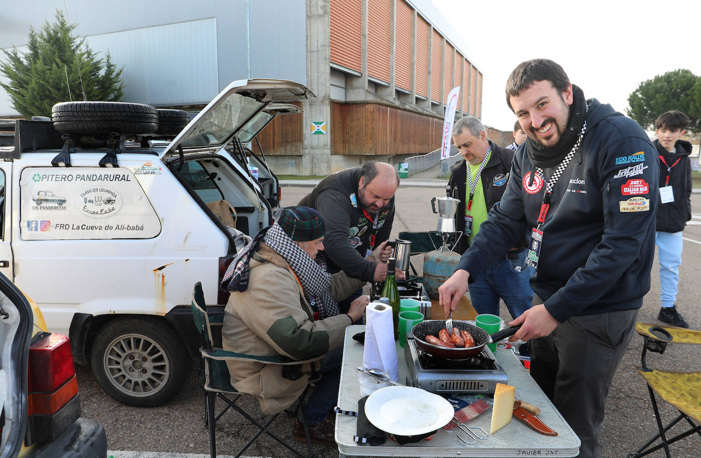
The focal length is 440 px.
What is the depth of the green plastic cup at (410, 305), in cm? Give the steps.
Opposite edges: (400, 305), (420, 305)
True size ≈ 11.2 cm
Size in the image = 420 − 400 = 20 px
Depth = focal length × true size ÷ size in the image = 440 × 11.2 ÷ 20 = 246.4 cm
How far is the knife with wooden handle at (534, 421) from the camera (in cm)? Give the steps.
Opposite edges: (514, 403), (557, 434)
True size ≈ 18.7 cm
Size in the image = √((557 − 514)² + (434 − 403)²) = 53 px
Depth = focal length × true size ÷ size in the image = 440 × 18.7 ÷ 53 = 155.2 cm
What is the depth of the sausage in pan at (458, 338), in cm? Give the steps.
Opposite edges: (453, 327), (462, 347)
True size ≈ 9.0 cm
Size in the image = √((462 − 453)² + (347 − 327)²) = 22 px
Depth = focal length × true size ÷ size in the image = 440 × 9.0 ÷ 22 = 180.0 cm
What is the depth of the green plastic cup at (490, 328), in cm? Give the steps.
Opposite edges: (476, 316), (496, 350)
True size ≈ 18.8 cm
Size in the image = √((496 − 476)² + (350 − 316)²) = 39 px
Depth = focal length × true size ÷ size in the image = 440 × 18.8 ÷ 39 = 212.1 cm
